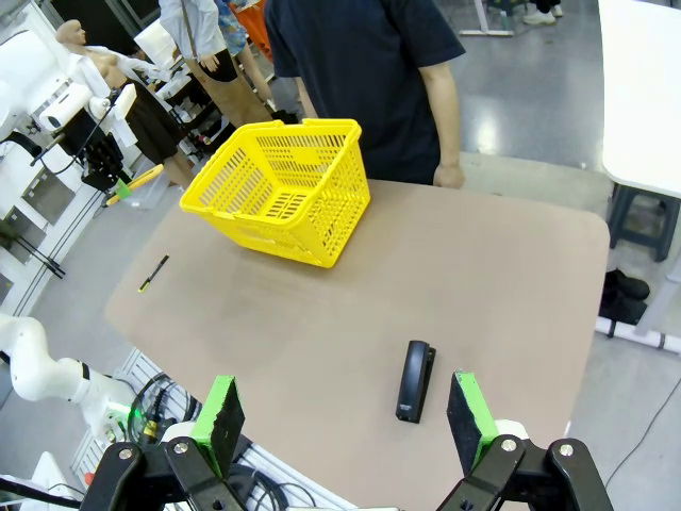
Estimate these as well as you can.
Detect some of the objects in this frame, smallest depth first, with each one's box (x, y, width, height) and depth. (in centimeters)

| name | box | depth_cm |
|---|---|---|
| black stapler | [396, 341, 40, 83] | 53.5 |
| yellow plastic basket | [180, 119, 190, 148] | 92.8 |
| black shoe | [604, 269, 46, 31] | 117.9 |
| dark grey stool | [608, 184, 73, 78] | 121.3 |
| black shoe | [599, 290, 48, 35] | 121.6 |
| mannequin | [159, 0, 112, 127] | 172.7 |
| mannequin | [56, 20, 138, 168] | 181.8 |
| mannequin | [215, 0, 58, 104] | 226.5 |
| mannequin | [232, 0, 40, 63] | 251.4 |
| white table | [436, 0, 78, 37] | 264.4 |
| black shoe | [271, 110, 28, 15] | 294.4 |

